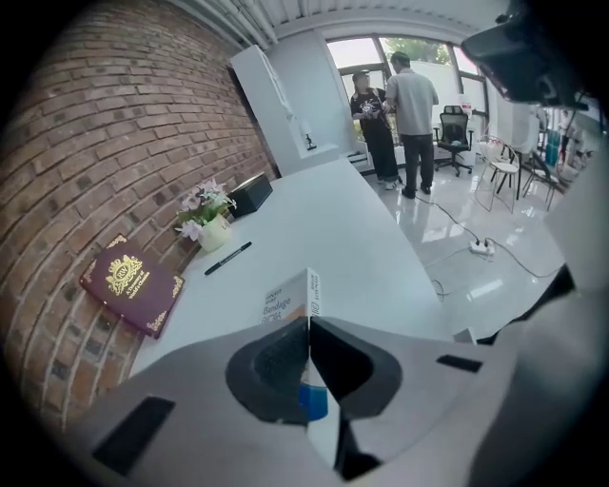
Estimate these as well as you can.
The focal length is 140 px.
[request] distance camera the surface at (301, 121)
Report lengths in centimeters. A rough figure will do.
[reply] 175 centimetres
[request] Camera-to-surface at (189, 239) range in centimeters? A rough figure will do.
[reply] 43 centimetres
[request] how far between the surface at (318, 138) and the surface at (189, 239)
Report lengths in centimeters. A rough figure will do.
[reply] 228 centimetres
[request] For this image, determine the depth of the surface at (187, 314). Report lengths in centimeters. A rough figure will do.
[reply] 22 centimetres
